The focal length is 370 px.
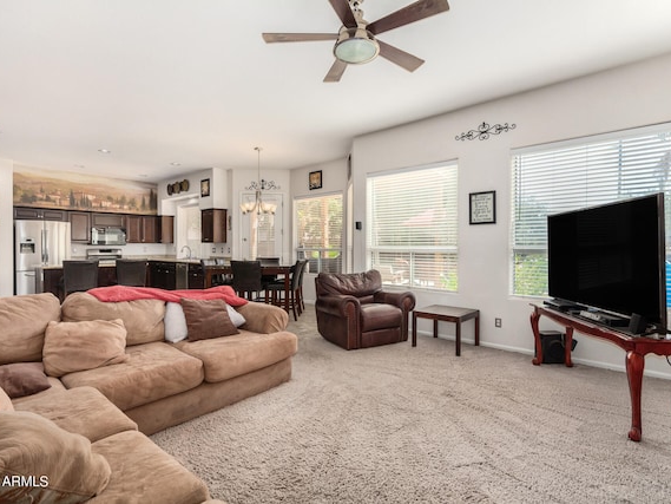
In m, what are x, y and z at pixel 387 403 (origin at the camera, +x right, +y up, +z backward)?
(0.39, -1.12, -2.74)

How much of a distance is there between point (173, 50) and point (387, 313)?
333 centimetres

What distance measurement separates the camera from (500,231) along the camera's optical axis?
13.6 feet

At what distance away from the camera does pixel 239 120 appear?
16.2ft

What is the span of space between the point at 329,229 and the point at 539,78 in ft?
14.1

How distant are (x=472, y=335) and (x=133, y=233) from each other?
8.02 m

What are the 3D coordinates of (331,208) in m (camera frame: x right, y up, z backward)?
(-0.06, 0.84, -7.10)

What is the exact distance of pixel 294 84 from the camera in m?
3.81

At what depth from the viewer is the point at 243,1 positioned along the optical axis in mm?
2535

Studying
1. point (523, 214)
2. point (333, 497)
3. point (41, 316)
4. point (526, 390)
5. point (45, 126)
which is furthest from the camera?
point (45, 126)

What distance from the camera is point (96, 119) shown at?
484 cm

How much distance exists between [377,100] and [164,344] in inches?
130

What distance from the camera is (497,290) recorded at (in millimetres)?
4191

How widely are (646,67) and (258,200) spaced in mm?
5304

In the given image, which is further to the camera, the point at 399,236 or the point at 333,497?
the point at 399,236

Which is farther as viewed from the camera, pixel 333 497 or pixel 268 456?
pixel 268 456

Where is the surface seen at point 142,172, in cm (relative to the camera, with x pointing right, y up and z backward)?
(-425, 174, -824)

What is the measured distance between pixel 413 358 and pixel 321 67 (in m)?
3.01

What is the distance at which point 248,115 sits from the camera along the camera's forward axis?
4.72 metres

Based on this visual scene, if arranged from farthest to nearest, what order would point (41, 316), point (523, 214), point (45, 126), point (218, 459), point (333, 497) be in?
point (45, 126), point (523, 214), point (41, 316), point (218, 459), point (333, 497)

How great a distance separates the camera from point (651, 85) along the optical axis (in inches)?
127

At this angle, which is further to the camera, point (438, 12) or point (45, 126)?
point (45, 126)

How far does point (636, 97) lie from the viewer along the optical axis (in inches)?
130
